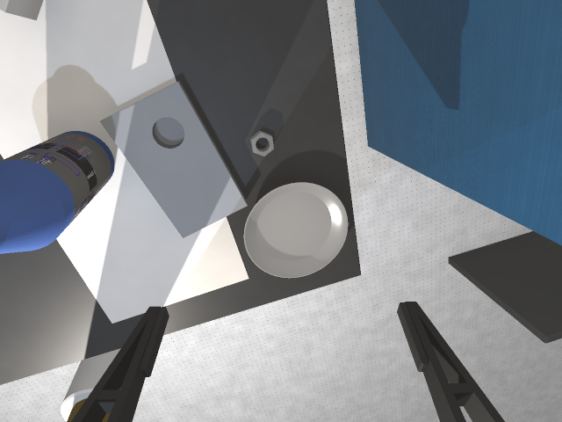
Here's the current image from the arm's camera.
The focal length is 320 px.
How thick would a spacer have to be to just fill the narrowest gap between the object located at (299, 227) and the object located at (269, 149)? 1.7 in
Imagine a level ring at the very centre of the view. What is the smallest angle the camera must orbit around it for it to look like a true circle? 26 deg
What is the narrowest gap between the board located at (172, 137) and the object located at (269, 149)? 1.4 in
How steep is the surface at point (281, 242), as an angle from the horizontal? 0 deg
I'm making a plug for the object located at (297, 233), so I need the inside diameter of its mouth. 5.6 in
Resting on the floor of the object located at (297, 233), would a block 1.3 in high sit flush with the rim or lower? no
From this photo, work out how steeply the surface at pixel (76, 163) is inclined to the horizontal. 90 deg
